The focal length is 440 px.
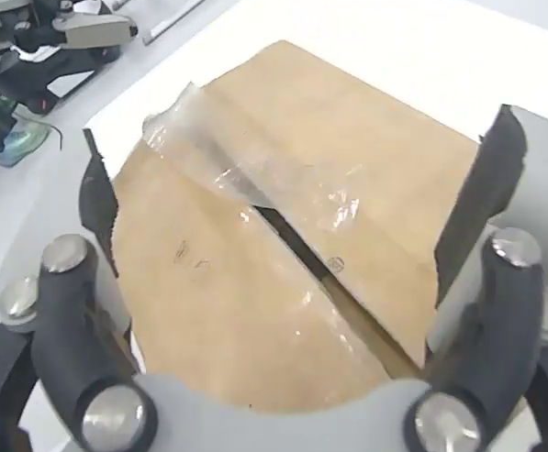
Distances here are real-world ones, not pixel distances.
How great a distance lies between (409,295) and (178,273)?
0.16 meters

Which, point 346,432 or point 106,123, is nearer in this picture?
point 346,432

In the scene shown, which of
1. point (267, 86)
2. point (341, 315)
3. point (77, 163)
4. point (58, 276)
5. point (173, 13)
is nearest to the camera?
point (58, 276)

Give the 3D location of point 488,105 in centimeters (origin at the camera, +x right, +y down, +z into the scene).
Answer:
(22.6, -12.4, 44.7)

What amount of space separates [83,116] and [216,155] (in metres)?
2.04

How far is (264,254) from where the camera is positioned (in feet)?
0.93

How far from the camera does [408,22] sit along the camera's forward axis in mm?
559

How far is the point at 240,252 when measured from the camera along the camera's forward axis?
0.29m

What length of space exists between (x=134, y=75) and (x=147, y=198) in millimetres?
1973

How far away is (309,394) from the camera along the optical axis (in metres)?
0.23

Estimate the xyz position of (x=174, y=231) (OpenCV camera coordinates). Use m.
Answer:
(-0.075, 0.004, 0.330)

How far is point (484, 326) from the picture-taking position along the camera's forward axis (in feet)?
0.24

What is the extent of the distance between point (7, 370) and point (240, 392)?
179 millimetres

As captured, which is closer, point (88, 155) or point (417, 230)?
point (88, 155)

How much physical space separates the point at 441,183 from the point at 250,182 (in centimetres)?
13.2

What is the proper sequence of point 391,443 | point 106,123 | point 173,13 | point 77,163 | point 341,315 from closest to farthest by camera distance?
point 391,443
point 77,163
point 341,315
point 106,123
point 173,13

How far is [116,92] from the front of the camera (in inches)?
82.41

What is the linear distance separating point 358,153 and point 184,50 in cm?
62.4

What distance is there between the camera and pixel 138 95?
31.08 inches

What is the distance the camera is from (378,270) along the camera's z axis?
9.50 inches

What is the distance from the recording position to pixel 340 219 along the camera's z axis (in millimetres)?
270

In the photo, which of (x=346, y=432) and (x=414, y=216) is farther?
(x=414, y=216)

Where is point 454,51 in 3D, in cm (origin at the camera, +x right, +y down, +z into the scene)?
(21.8, -20.8, 50.0)
